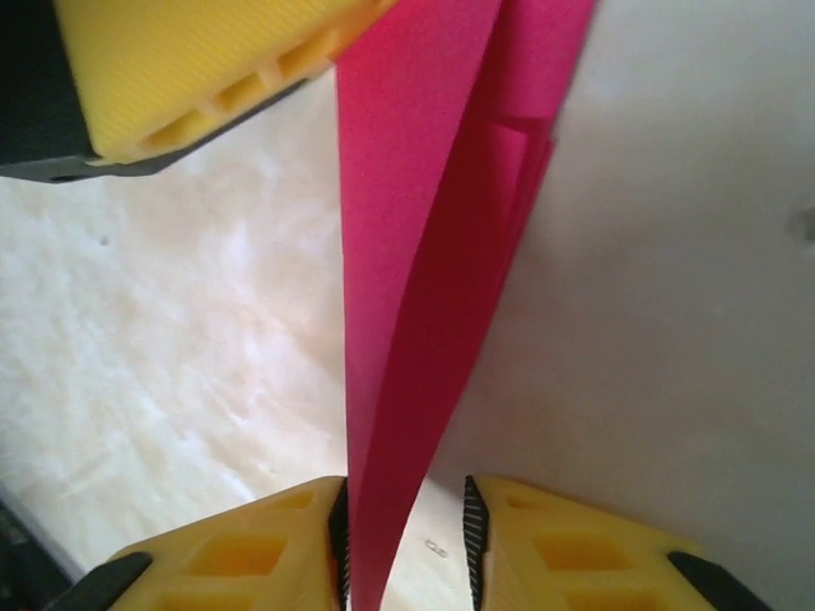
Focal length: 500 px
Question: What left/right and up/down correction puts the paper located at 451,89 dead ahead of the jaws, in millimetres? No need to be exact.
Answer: right by 6 / up by 70

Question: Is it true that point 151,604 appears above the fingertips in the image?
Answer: no

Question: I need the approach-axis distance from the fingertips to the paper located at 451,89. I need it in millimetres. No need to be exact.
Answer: 13

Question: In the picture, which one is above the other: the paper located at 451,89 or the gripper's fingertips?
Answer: the paper located at 451,89

